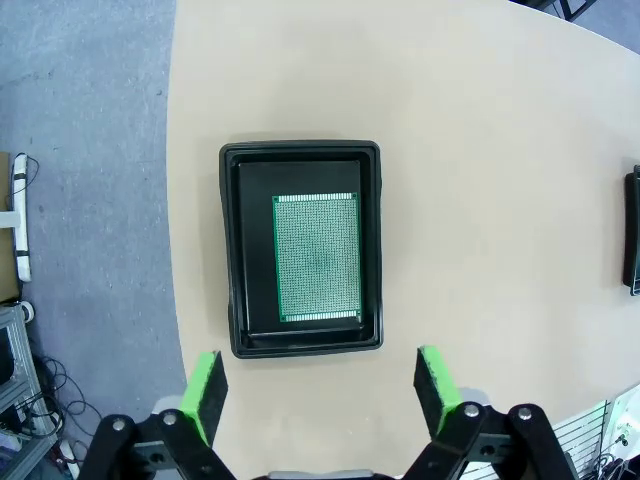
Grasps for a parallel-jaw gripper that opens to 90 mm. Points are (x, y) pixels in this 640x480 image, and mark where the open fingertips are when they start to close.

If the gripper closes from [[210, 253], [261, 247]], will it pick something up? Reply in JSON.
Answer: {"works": true}

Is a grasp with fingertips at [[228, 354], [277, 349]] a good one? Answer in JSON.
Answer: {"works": false, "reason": "finger_hits_object"}

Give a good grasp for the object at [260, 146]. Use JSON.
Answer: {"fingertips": [[219, 253], [252, 251]]}

